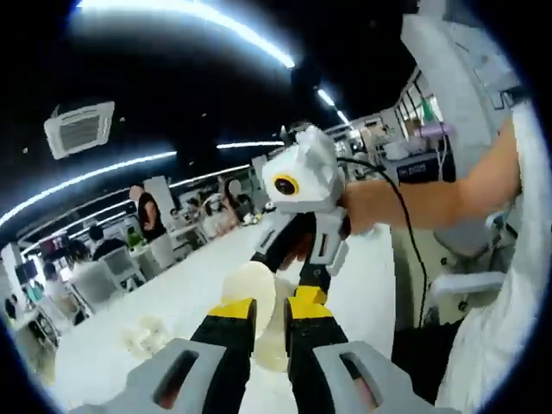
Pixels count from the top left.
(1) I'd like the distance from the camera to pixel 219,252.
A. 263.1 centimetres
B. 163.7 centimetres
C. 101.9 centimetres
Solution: C
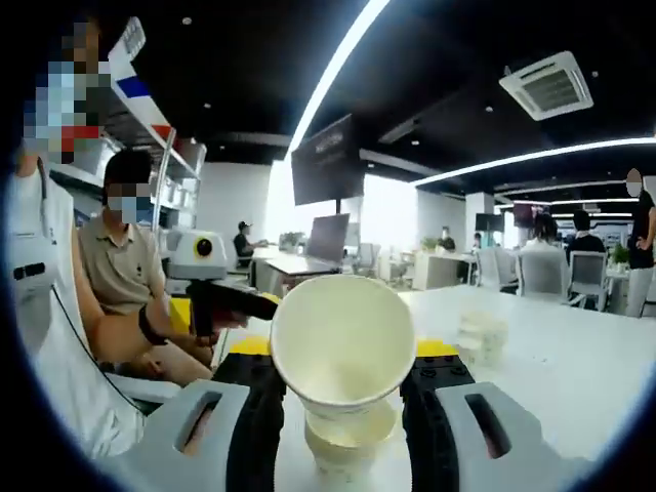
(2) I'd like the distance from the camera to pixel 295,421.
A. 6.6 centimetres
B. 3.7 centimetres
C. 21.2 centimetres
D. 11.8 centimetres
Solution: C
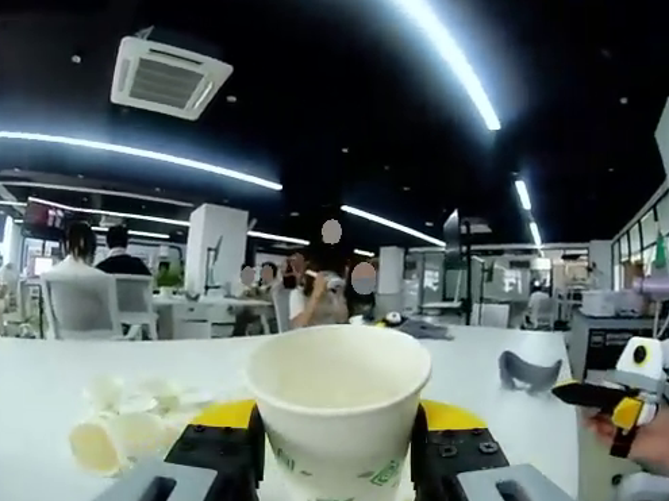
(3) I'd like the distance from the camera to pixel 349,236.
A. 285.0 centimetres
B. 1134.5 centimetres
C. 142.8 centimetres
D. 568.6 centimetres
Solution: D
